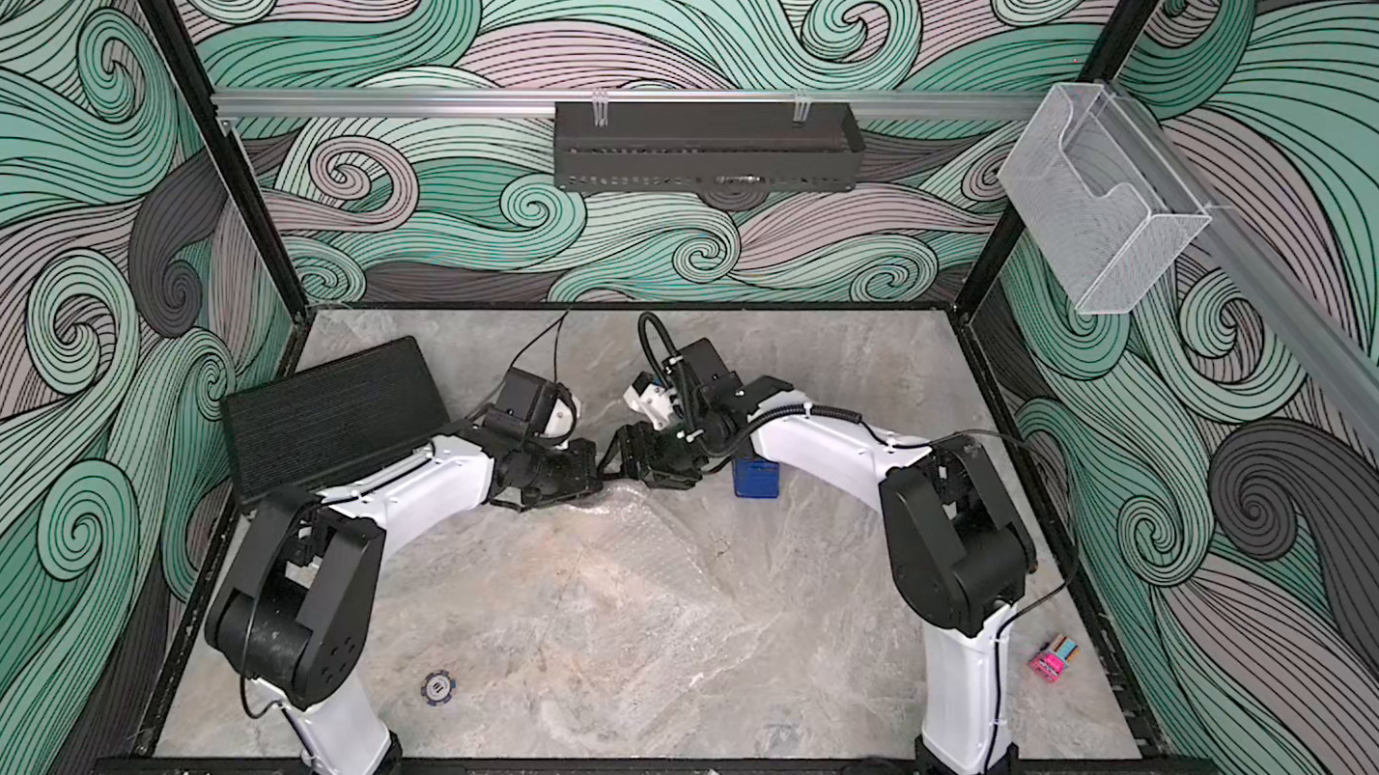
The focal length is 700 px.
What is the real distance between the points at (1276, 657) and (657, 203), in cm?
90.8
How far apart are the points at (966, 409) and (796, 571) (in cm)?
41.6
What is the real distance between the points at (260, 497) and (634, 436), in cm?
50.8
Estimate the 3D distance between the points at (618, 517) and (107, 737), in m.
0.631
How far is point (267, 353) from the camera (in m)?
1.179
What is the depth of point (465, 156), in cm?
105.7
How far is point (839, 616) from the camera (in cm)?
88.5
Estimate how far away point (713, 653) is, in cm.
85.7
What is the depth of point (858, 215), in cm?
113.7
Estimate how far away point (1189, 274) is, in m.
0.810
